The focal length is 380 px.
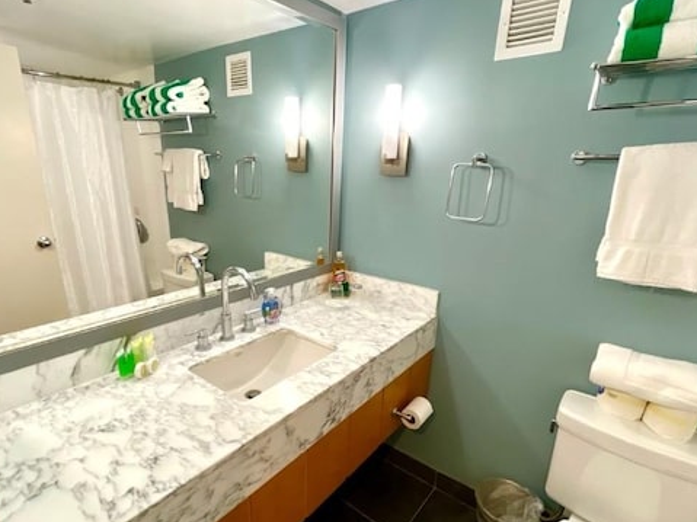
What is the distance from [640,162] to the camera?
117cm

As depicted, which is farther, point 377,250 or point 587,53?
point 377,250

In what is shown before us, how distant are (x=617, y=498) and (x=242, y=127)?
2.00m

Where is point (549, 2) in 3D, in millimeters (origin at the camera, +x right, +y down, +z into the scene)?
(640, -822, 1331)

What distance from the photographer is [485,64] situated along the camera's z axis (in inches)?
57.8

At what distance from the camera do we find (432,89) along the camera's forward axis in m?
1.58

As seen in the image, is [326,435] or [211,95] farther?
[211,95]

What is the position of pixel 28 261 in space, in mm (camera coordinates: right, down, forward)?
(-1046, 5, 1183)

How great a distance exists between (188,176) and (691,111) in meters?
1.71

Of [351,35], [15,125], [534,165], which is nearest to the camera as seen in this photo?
[15,125]

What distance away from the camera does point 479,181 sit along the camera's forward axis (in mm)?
1535

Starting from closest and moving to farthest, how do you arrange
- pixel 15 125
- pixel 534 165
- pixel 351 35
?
1. pixel 15 125
2. pixel 534 165
3. pixel 351 35

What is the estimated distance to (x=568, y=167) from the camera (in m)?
1.36

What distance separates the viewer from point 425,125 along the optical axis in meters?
1.62

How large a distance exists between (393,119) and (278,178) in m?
0.60

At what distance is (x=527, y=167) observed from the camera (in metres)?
1.43

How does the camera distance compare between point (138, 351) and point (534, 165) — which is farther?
point (534, 165)

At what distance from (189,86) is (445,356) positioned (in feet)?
5.22

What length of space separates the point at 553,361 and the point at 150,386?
1.44 meters

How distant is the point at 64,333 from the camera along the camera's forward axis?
1059 millimetres

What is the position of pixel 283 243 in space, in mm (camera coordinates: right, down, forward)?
(-335, -77, 1889)

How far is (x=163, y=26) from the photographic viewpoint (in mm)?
1483

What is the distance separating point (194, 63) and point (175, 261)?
0.82m
